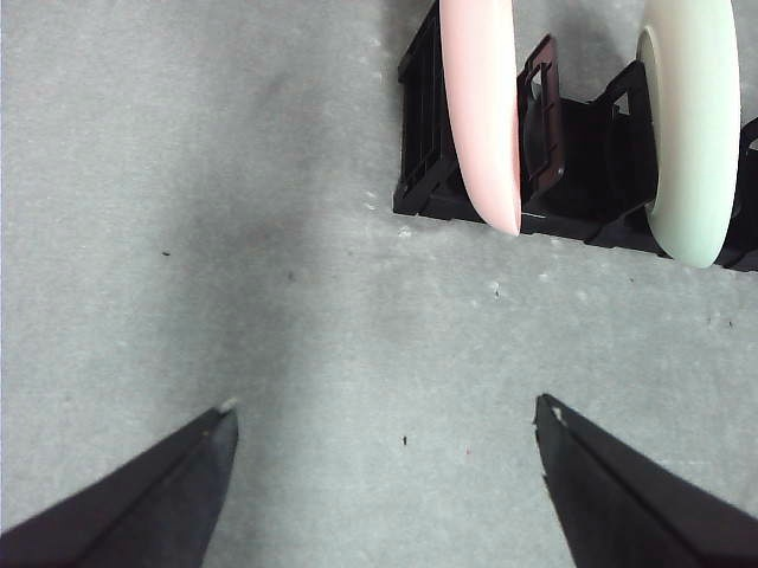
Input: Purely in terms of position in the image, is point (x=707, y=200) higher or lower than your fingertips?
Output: higher
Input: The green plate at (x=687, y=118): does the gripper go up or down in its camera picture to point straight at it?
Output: up
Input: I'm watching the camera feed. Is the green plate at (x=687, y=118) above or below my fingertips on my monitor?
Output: above
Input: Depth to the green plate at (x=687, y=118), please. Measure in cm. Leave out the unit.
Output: 28.2
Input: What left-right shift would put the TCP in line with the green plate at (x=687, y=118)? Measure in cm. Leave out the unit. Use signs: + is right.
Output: +15.5
